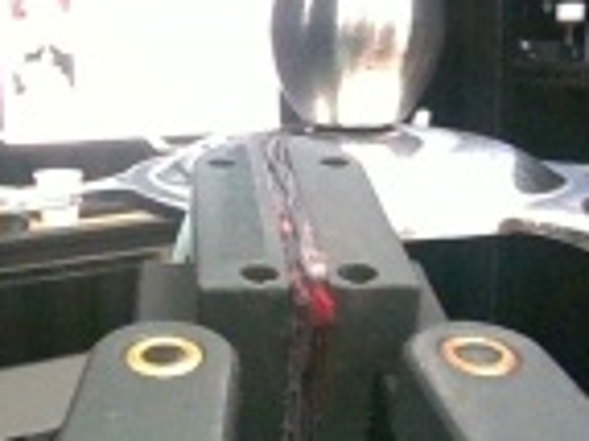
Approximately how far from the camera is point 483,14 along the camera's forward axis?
5.071 feet

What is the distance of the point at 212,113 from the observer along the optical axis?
1.860 metres

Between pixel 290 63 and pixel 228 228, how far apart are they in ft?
0.239

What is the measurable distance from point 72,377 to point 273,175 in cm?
176.9

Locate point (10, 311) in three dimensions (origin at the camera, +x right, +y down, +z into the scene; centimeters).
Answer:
(-63.8, 20.4, 195.3)

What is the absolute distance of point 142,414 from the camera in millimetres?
66

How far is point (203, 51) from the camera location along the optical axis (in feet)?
5.959

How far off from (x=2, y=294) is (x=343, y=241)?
6.440ft

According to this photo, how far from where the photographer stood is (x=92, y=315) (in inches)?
81.47

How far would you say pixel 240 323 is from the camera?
0.272 feet

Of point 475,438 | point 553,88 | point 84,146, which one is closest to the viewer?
point 475,438

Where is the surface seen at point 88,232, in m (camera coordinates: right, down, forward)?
(-0.282, 0.017, 1.196)

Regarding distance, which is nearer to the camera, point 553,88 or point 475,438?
point 475,438

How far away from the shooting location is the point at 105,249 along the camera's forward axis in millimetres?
1214

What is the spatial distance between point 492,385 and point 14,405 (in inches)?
70.94

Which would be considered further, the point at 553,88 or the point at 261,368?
the point at 553,88

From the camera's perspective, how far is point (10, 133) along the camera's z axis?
161.9 cm

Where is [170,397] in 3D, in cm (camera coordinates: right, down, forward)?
(-1.0, 1.3, 6.8)

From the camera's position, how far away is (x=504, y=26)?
5.013 ft

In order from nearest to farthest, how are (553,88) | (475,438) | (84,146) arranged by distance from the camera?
1. (475,438)
2. (553,88)
3. (84,146)

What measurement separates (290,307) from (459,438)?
0.022 metres
